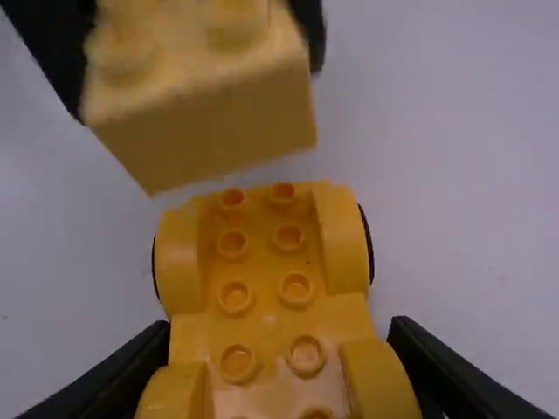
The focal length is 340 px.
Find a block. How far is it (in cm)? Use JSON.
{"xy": [196, 91], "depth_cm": 4.5}
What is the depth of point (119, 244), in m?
0.129
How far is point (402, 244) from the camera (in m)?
0.118
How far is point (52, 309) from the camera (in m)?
0.116
